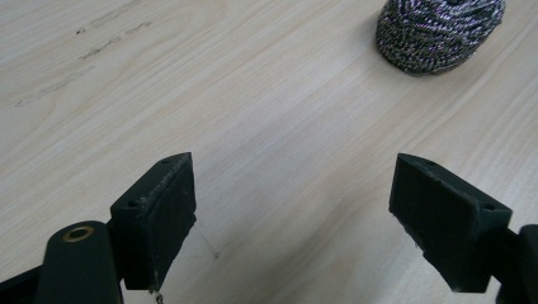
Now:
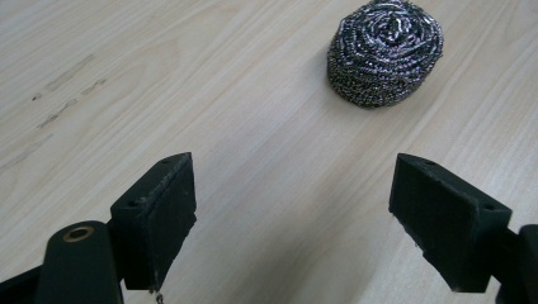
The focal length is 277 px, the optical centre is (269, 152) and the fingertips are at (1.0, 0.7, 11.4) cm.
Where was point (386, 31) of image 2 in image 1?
out of view
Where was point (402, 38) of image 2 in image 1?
out of view
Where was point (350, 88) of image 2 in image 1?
[402, 49]
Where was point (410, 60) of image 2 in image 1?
[471, 20]
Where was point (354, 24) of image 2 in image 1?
out of view
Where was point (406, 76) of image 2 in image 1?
[465, 36]
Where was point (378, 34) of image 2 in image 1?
out of view
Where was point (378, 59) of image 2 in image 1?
[439, 16]
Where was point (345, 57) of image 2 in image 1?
[402, 15]
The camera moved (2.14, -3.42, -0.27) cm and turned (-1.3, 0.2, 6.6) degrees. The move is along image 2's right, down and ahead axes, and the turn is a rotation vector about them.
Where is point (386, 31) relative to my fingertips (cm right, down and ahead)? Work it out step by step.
In image 1: out of view, so can't triangulate
Estimated depth: about 14.4 cm
Right of the camera: about 6.2 cm
Down from the camera: about -6.4 cm
From the fingertips = (right, down, depth) - fingertips = (6.2, -6.4, 14.4) - (1.0, 0.7, 11.4) = (5.2, -7.1, 3.0) cm
Between the fingers? no
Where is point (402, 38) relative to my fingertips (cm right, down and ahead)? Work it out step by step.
In image 1: out of view, so can't triangulate
Estimated depth: about 14.1 cm
Right of the camera: about 6.9 cm
Down from the camera: about -5.9 cm
From the fingertips = (right, down, depth) - fingertips = (6.9, -5.9, 14.1) - (1.0, 0.7, 11.4) = (5.9, -6.6, 2.7) cm
Between the fingers? no
